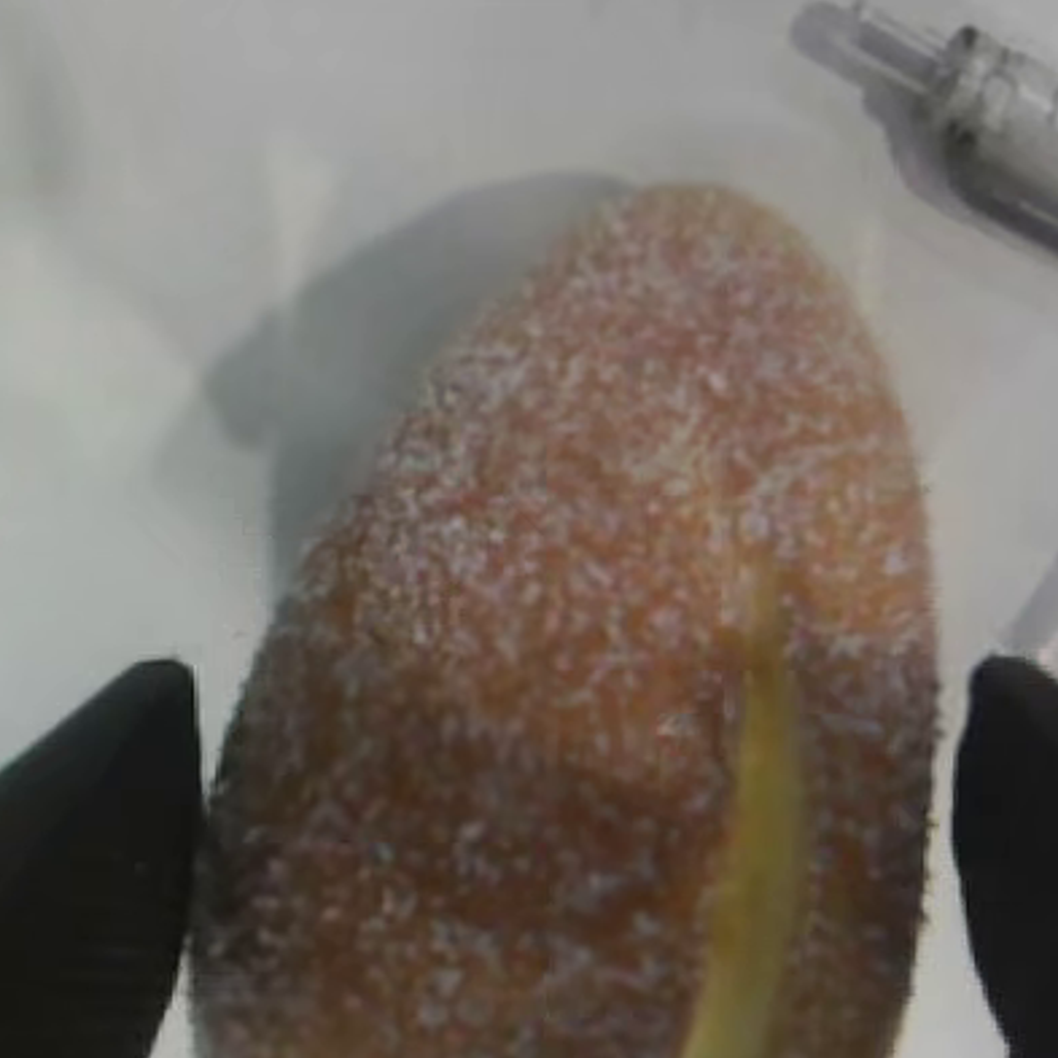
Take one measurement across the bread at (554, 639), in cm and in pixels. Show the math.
Real size ~ 5.5 cm
Edge pixels: (265, 639), (935, 639)
Size in pixels = 935 - 265 = 670 px
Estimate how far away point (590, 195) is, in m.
0.15
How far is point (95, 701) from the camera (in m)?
0.11
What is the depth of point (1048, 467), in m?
0.15
